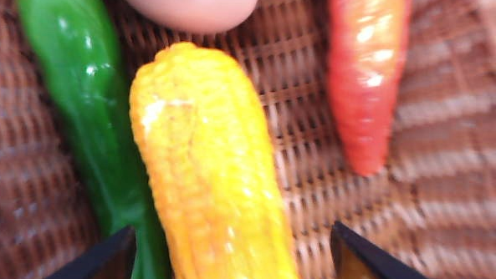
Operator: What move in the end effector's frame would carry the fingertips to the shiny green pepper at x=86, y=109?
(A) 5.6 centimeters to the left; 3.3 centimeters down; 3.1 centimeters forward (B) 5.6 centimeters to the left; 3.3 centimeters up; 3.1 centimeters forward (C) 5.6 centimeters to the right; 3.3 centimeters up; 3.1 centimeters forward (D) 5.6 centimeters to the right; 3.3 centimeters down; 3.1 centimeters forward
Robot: (B)
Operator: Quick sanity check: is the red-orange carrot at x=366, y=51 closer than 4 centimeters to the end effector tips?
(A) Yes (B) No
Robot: (B)
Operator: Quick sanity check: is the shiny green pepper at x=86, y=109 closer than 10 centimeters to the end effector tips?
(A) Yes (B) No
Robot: (A)
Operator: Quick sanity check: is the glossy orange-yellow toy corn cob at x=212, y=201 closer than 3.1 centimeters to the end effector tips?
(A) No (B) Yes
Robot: (B)
